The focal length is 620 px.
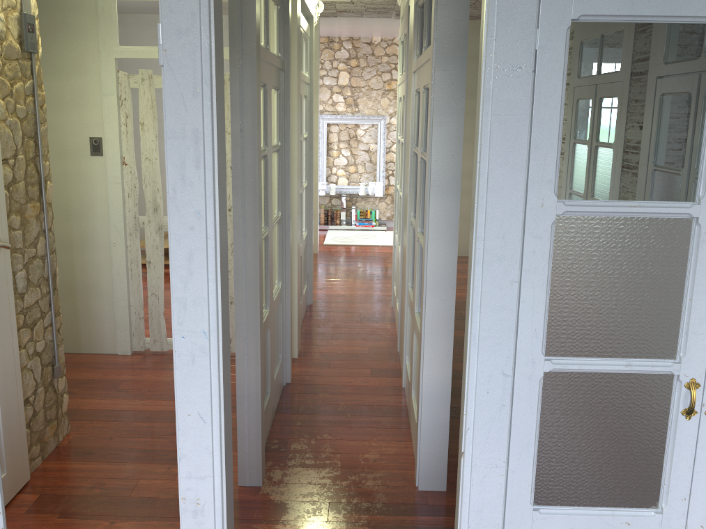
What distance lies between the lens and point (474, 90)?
763cm

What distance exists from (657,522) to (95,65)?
4187mm

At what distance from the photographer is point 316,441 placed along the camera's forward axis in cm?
355

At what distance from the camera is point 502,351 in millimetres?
1663

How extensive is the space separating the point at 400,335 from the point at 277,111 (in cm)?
197

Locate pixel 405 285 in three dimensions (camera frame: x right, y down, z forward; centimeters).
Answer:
(35, 14, 414)

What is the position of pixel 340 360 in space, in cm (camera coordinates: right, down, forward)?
(-9, 72, 469)

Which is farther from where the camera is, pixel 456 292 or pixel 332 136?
pixel 332 136

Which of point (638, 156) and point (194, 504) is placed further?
point (194, 504)

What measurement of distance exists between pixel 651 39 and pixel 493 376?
945 mm

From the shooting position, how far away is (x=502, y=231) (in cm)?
158

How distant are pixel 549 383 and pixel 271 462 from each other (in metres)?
2.03

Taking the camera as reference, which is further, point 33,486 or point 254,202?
point 33,486

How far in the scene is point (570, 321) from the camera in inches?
65.6

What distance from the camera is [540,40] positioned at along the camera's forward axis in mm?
1480

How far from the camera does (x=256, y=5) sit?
261 cm

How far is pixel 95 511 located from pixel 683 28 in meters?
3.01

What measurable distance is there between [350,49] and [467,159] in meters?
2.99

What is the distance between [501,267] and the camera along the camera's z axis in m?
1.61

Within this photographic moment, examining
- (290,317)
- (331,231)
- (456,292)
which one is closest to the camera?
(290,317)

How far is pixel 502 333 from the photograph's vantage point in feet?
5.42

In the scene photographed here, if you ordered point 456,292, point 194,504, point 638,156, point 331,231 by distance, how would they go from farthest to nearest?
1. point 331,231
2. point 456,292
3. point 194,504
4. point 638,156

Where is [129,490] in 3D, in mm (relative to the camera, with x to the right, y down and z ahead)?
(-1089, 1102, 3081)
